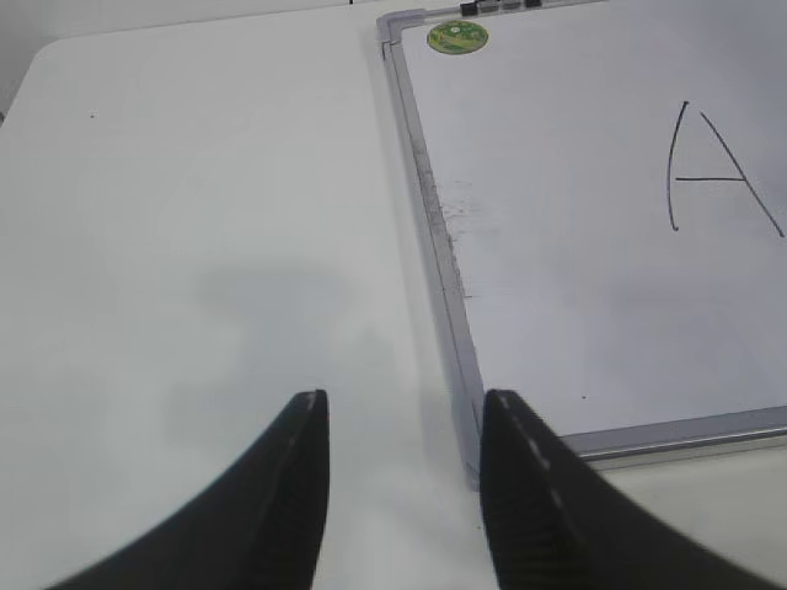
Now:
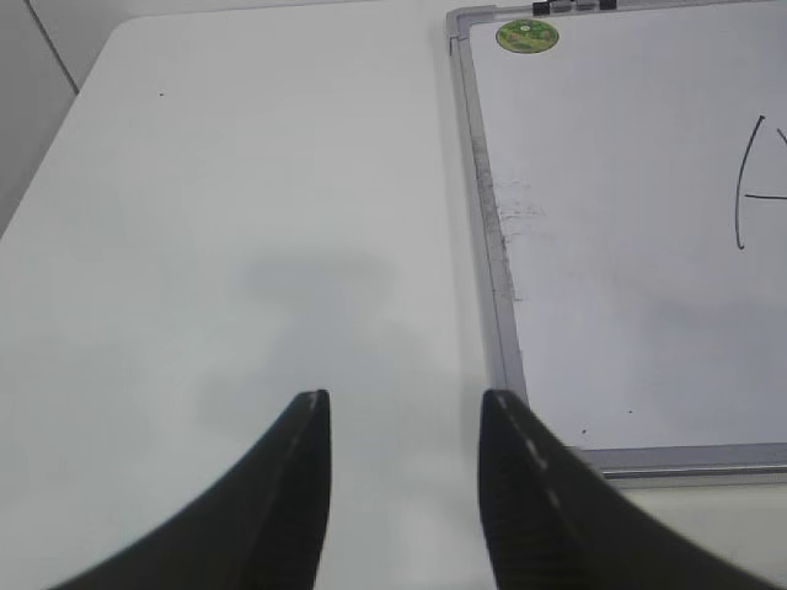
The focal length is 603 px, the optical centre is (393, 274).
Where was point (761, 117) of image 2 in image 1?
[685, 103]
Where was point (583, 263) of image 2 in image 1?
[528, 256]
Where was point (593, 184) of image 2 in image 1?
[532, 179]
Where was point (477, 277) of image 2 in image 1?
[427, 278]
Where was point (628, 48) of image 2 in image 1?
[556, 44]
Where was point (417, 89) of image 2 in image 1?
[354, 95]
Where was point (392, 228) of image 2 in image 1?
[339, 235]
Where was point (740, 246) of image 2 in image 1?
[675, 228]
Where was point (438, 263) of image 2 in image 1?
[387, 267]
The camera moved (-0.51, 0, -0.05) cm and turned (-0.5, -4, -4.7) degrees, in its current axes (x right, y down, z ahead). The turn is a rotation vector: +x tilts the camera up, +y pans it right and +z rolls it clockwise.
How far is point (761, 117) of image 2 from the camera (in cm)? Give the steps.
Same point in image 1: (685, 103)
Lens distortion: small
Without the rotation = (685, 103) rotated by (0.5, 4, 4.7) degrees = (754, 118)
Disparity in x = 754 - 761 = -7 px, too small to triangulate
Depth by eye: about 45.5 cm
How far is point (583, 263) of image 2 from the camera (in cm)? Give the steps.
Same point in image 1: (528, 256)
Lens distortion: small
Without the rotation = (528, 256) rotated by (0.5, 4, 4.7) degrees = (574, 263)
Disparity in x = 574 - 583 = -9 px, too small to triangulate
Depth by eye: about 38.4 cm
